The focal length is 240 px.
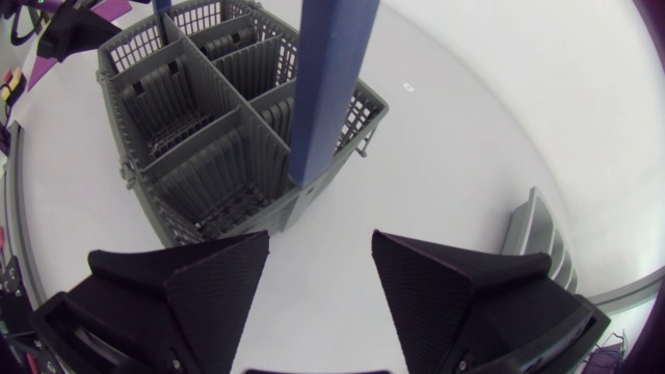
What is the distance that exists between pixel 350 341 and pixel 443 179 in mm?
228

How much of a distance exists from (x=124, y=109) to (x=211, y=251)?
16.8cm

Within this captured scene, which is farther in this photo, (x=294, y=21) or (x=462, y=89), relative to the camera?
(x=462, y=89)

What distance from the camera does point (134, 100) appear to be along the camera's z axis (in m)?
0.144

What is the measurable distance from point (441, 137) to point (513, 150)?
23.1 centimetres

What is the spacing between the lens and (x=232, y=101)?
13.3cm

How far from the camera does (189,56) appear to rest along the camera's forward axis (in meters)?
0.150

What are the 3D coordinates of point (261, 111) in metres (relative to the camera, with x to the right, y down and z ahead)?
(-0.040, -0.041, 0.147)

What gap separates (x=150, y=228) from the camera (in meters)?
0.181

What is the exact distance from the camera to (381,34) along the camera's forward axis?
1.352 ft

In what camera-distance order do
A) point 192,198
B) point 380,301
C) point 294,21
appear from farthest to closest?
point 294,21 → point 380,301 → point 192,198

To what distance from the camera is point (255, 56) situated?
16.7cm

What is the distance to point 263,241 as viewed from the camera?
0.106m

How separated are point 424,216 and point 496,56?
46.0cm

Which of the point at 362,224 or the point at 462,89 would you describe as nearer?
the point at 362,224

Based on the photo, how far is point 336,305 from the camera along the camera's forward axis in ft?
0.640

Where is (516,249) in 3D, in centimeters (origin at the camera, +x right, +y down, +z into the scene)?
(25.1, 9.7, 21.8)

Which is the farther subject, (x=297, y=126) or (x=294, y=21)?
(x=294, y=21)

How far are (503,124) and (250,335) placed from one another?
0.579 meters

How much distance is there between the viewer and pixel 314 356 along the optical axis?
6.66 inches

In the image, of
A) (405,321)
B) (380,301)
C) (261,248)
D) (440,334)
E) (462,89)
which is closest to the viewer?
(440,334)

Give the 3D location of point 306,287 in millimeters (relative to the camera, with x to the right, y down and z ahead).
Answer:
(-15, 101, 197)

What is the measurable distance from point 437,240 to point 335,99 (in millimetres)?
245
